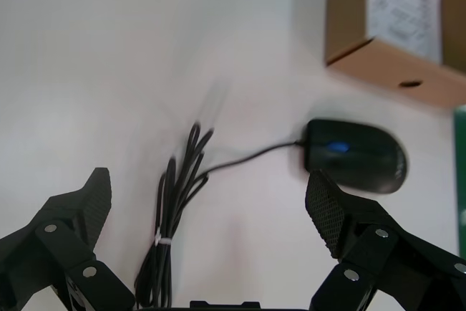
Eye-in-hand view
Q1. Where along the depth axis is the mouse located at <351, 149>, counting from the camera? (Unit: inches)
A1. 9.4in

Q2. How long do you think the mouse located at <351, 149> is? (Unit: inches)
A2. 3.2in

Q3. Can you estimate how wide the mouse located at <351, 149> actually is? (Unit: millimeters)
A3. 50mm

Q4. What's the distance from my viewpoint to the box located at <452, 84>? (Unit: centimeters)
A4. 28.4cm

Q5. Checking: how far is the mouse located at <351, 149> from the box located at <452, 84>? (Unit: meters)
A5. 0.139m

